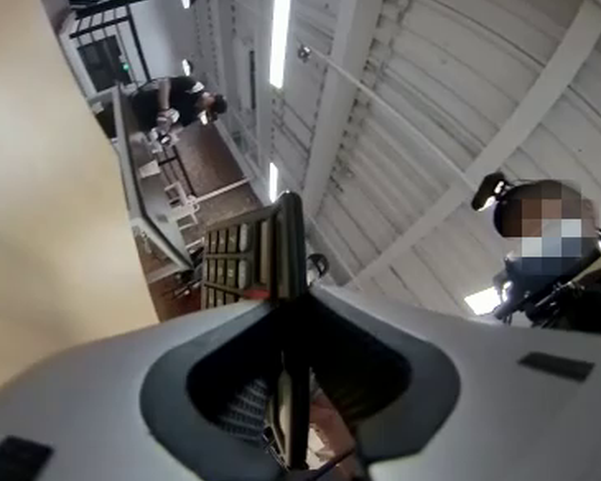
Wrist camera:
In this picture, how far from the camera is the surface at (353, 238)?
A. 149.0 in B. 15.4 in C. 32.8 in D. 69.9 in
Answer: A
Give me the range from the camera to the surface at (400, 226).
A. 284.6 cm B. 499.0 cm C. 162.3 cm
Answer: A
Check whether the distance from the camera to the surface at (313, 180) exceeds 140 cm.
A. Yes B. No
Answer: A
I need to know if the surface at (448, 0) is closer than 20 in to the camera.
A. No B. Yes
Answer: A
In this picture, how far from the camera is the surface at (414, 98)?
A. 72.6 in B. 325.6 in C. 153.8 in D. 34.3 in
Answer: A
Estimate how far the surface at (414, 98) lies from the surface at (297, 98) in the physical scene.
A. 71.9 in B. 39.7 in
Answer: A
